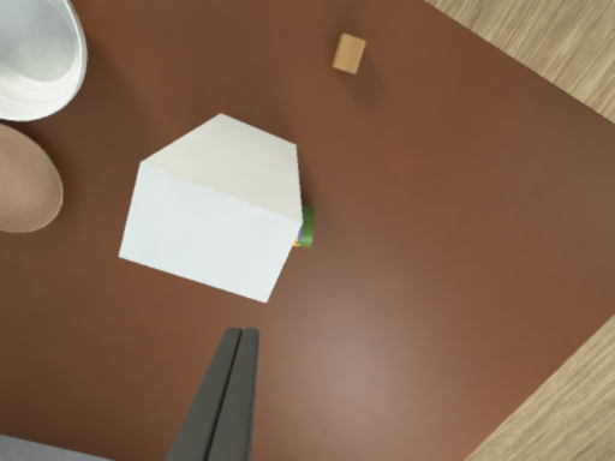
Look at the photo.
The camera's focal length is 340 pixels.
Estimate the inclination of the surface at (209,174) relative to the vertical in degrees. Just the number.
0
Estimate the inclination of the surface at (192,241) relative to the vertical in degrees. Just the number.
90
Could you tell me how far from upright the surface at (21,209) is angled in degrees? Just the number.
87
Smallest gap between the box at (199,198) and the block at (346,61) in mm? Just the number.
103
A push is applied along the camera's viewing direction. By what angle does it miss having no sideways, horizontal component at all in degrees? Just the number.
25
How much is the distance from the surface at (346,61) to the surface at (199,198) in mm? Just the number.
273
